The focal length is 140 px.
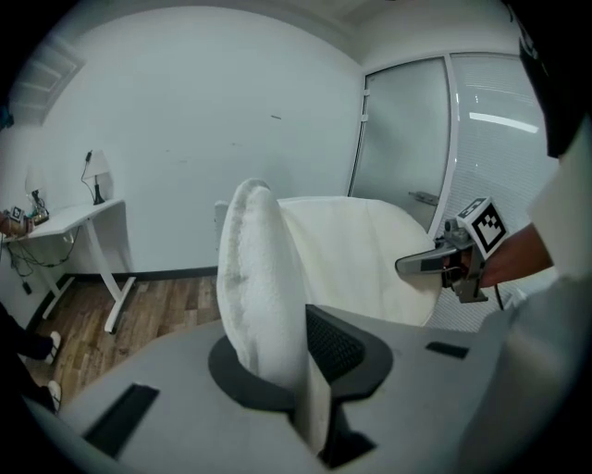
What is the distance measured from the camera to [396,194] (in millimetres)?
1119

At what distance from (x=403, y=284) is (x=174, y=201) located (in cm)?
135.8

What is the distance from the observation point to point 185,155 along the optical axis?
782 millimetres

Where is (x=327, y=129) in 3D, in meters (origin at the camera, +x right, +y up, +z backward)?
(0.315, 1.074, -1.174)

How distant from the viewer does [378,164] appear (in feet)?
3.984

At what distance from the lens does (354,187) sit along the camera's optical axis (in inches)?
59.80

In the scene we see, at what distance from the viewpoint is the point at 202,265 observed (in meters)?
1.180

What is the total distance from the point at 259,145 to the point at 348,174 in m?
1.033

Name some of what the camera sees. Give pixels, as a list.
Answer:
- white table [69, 214]
- frosted glass partition [407, 140]

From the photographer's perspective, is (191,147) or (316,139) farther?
(316,139)

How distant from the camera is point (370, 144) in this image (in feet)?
4.091

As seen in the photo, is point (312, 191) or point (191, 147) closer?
point (191, 147)

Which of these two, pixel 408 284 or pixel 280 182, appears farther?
pixel 280 182

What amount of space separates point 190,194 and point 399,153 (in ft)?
6.052

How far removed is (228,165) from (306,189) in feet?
2.448

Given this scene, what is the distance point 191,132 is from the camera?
733 mm

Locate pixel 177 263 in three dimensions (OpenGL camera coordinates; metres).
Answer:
(-1.104, -0.248, -1.053)

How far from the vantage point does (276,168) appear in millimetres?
1143
